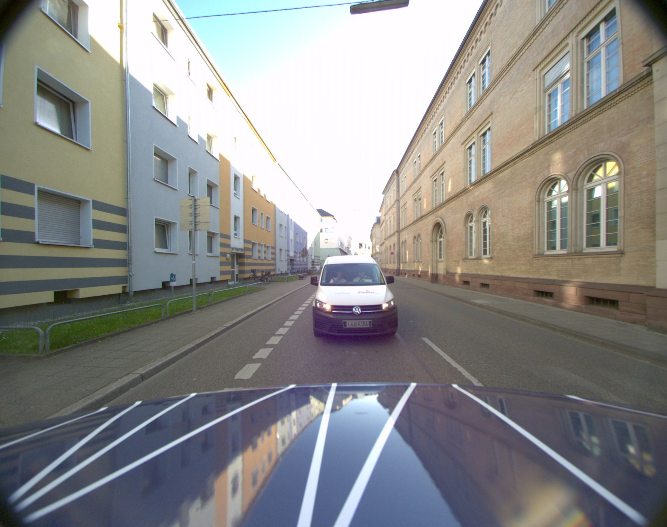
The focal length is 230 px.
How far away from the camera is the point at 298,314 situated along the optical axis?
7.88 m

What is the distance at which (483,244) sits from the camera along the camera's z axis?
12.5 meters

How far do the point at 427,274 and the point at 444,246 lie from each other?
13.8 feet

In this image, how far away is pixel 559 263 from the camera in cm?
775

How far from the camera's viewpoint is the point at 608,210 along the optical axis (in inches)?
265

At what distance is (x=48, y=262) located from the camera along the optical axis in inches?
224

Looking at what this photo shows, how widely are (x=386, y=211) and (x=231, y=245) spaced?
100 feet

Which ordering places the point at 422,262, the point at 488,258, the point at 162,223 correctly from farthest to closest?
1. the point at 422,262
2. the point at 488,258
3. the point at 162,223

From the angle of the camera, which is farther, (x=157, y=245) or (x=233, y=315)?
(x=157, y=245)

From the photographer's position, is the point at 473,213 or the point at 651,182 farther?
the point at 473,213

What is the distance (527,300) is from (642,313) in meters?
3.49

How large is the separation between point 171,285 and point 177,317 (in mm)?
3014

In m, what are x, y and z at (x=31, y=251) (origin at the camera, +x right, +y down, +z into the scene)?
(-6.98, -0.33, 5.38)

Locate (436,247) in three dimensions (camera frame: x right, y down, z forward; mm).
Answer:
(8340, -1542, 19181)

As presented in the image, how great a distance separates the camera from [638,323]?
5.57m

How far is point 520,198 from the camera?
9.44 meters

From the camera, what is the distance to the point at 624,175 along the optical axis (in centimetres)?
591

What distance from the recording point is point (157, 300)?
931 centimetres

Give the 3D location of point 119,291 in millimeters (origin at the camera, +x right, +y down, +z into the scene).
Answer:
(-6949, 807, 7562)

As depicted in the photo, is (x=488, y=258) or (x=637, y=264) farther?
(x=488, y=258)

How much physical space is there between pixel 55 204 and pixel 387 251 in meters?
37.0

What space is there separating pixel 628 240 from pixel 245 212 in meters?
18.0

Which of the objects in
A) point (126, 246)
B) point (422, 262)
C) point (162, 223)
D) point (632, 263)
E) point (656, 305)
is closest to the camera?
point (656, 305)
